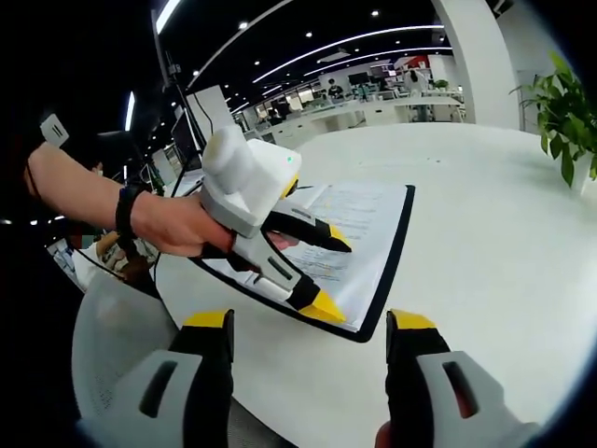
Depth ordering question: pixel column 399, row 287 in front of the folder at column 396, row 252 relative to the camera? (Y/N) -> Y.
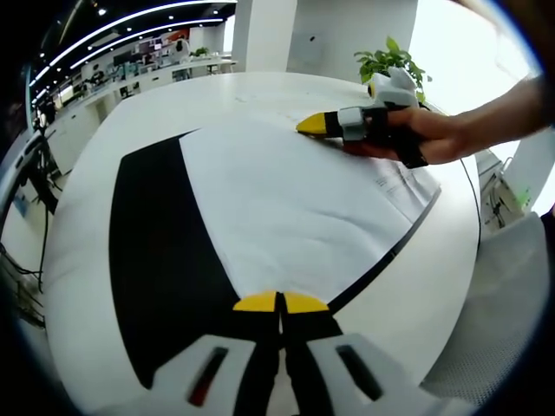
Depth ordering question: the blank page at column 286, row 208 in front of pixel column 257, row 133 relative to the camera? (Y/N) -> Y.
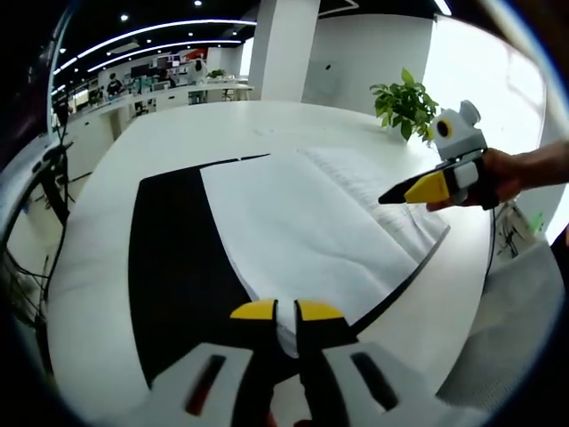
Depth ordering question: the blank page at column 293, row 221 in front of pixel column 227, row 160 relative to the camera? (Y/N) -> Y.
